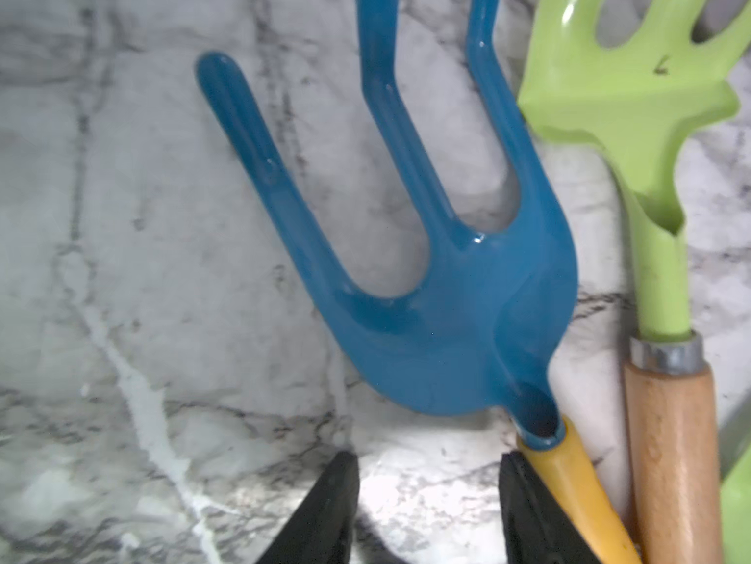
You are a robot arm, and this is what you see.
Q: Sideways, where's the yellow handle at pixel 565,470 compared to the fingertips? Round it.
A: 4 cm right
